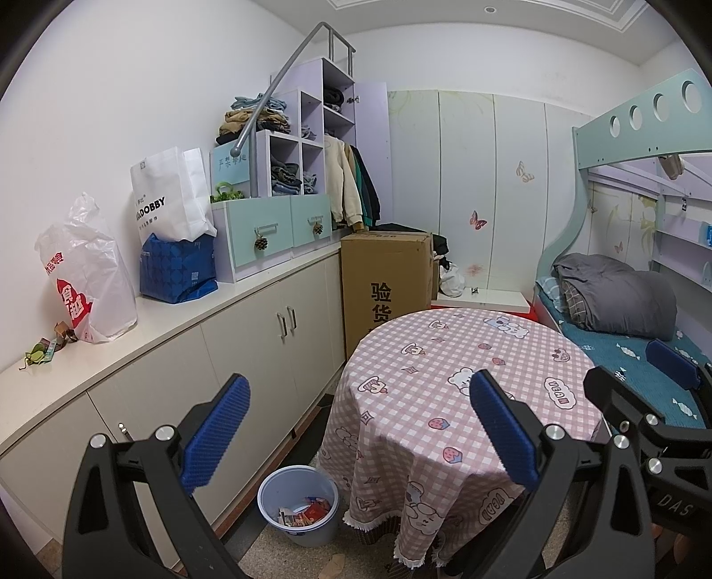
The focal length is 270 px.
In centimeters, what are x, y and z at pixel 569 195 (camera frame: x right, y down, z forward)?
(148.9, -72.2, 140.4)

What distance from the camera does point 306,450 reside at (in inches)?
43.22

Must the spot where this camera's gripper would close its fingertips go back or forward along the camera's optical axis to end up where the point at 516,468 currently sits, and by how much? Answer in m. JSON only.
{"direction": "back", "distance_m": 0.065}

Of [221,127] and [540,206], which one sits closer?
[221,127]

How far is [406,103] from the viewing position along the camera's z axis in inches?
63.36

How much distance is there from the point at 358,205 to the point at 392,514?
56.99 inches

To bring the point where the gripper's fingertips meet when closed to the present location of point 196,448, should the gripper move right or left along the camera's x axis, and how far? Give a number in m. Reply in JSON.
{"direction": "left", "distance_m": 0.051}

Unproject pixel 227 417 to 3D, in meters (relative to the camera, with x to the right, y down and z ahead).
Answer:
(-0.051, 0.047, 0.091)

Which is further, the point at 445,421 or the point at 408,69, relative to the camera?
the point at 408,69

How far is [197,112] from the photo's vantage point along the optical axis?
893 millimetres

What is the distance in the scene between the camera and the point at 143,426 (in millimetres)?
460

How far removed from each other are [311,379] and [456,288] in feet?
3.583

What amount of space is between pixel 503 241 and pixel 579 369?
58.93 inches

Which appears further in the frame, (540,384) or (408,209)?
(408,209)

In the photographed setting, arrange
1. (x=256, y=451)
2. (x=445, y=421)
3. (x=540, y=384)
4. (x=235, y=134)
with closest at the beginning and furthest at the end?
(x=445, y=421) < (x=540, y=384) < (x=256, y=451) < (x=235, y=134)

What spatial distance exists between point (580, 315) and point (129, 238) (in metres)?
2.085

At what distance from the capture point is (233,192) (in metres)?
1.021

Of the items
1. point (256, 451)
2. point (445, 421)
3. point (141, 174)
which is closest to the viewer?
point (445, 421)

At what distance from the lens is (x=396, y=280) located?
1.353 meters

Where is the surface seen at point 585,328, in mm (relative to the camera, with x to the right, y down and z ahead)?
(1191, 157, 1060)

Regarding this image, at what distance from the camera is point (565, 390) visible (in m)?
0.392

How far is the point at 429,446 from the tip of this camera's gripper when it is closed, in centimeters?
28.8

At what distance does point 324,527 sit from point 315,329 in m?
0.873

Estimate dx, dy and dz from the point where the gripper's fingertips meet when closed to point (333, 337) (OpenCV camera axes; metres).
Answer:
(-0.138, 0.181, 1.346)

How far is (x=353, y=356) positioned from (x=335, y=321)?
91.1 centimetres

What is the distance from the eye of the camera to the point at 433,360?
0.545 metres

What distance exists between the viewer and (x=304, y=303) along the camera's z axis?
45.93 inches
